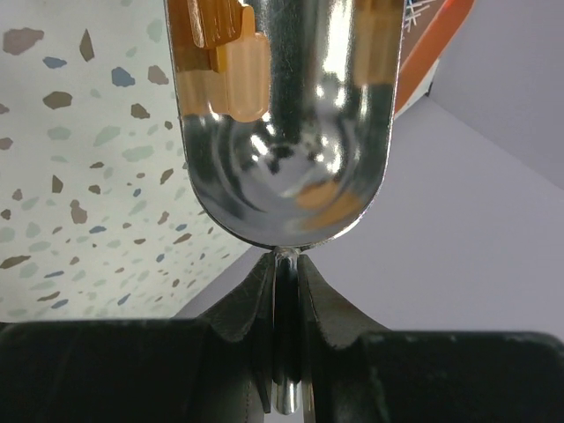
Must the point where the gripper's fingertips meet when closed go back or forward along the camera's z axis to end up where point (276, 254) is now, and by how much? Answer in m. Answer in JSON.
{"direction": "back", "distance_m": 0.029}

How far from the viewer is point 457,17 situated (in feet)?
1.53

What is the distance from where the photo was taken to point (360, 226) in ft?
2.21

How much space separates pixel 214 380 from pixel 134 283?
17.28 inches

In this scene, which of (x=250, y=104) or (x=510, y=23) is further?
(x=510, y=23)

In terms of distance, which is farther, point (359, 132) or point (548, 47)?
point (548, 47)

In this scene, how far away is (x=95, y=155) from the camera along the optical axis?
26.2 centimetres

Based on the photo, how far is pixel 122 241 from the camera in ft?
1.17

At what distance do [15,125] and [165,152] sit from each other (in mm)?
118

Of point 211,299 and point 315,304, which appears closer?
point 315,304

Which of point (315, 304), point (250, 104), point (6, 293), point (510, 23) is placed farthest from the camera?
point (510, 23)

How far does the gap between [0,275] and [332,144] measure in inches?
11.96

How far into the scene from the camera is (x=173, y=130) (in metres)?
0.30

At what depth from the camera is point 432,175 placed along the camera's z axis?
70.1 centimetres

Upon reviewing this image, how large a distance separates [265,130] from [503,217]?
0.69 metres

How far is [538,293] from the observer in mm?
606

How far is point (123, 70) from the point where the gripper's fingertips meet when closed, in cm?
17.9

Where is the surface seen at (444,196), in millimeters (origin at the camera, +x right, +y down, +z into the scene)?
(308, -41, 684)

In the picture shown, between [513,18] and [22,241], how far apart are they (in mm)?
682

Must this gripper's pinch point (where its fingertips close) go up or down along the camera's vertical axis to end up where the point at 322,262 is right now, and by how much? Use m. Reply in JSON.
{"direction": "down", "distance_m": 0.067}

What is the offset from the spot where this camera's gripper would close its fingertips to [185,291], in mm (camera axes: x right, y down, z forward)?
(-165, 102, 409)

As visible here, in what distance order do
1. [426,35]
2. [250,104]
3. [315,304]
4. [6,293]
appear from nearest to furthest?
[315,304] < [250,104] < [6,293] < [426,35]

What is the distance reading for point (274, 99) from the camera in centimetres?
10.8

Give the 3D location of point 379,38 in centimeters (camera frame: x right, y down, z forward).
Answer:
(2.6, -5.2, 10.1)

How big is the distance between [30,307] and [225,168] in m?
0.33

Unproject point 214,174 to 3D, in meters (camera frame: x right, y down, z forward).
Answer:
(-0.024, -0.014, 0.113)

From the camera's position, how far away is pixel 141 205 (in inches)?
13.37
